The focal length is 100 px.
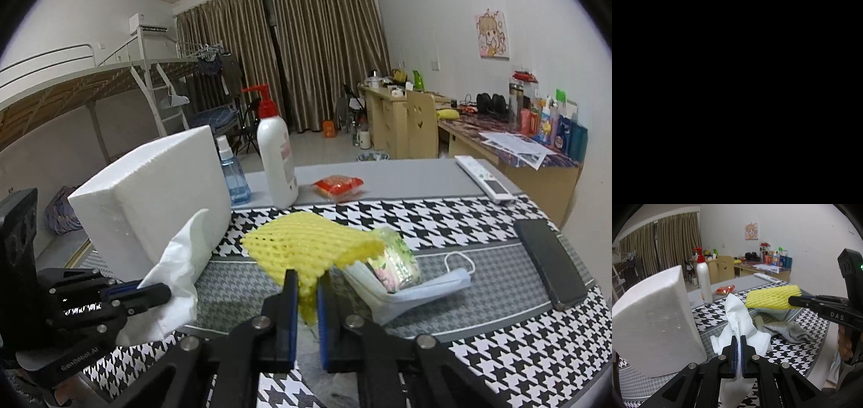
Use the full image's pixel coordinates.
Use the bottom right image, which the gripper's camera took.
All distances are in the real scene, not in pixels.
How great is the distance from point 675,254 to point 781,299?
3.726 metres

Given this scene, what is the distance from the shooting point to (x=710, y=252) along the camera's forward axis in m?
2.423

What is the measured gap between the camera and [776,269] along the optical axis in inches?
32.24

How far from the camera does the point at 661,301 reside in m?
0.072

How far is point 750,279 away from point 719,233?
7.165 feet

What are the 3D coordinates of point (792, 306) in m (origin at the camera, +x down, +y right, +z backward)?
(-0.012, 0.101, -0.161)

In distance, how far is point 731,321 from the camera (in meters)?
0.123

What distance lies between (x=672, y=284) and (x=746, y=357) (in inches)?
3.79

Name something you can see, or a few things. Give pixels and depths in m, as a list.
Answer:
- tabletop (792, 354): 0.174 m

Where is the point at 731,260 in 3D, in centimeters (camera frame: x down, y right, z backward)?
(-58.7, -8.0, -95.9)

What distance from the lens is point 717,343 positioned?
119 millimetres

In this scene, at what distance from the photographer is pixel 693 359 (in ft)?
0.471

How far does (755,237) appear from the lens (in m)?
1.149

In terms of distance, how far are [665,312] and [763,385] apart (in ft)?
0.355

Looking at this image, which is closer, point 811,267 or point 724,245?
point 811,267

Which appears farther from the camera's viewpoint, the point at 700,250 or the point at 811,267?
the point at 811,267

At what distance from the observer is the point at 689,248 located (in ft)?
8.393

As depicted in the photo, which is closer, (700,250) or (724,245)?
(700,250)
